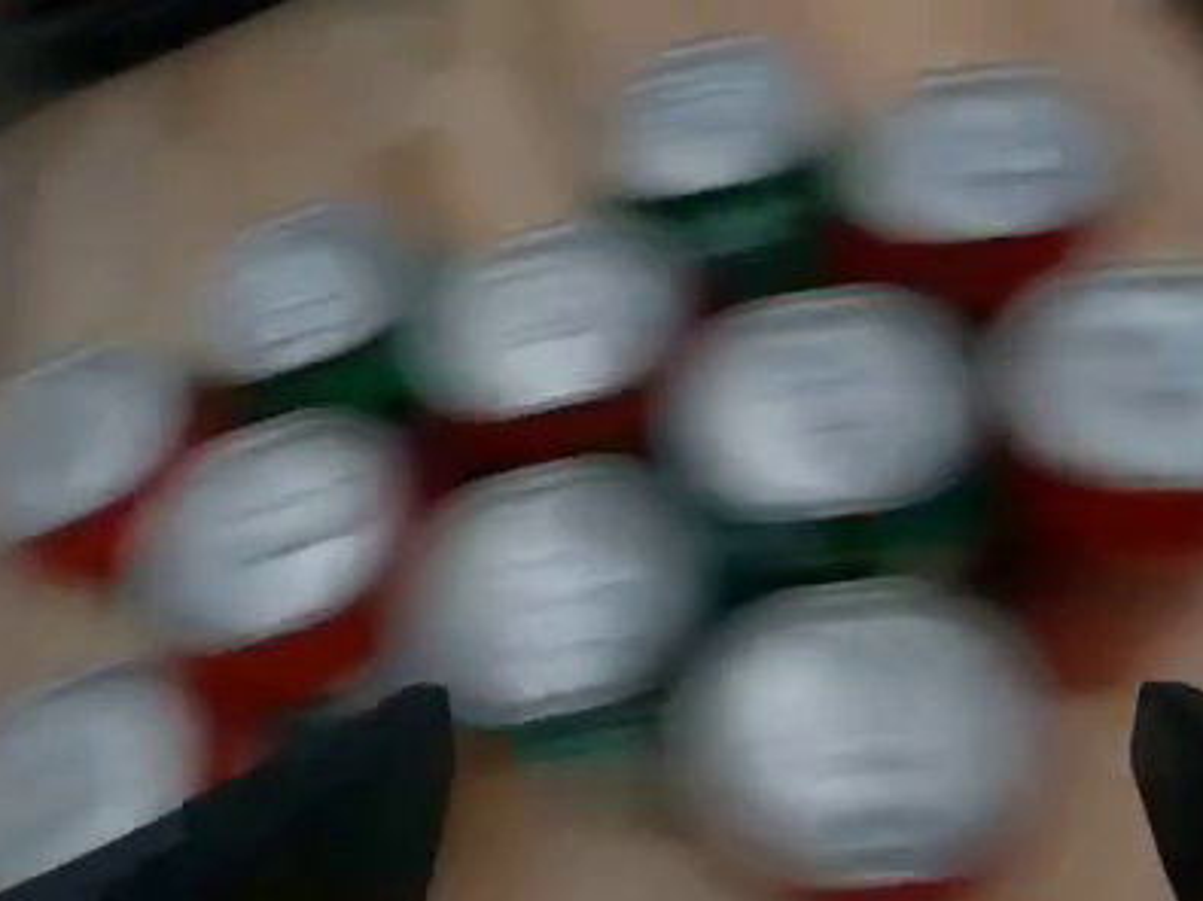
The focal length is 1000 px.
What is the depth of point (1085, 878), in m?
0.268
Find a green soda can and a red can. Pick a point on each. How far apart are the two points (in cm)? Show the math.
Green soda can: at (814, 415), depth ≈ 20.0 cm
Red can: at (92, 427), depth ≈ 23.6 cm
Gap across the image ≈ 16.7 cm
Depth gap = 23.6 − 20.0 = 3.6 cm
Straight-line distance = √(gap across the image² + depth gap²) = √(16.7² + 3.6²) = 17.1 cm
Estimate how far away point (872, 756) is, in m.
0.169
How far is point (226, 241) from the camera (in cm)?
43.2
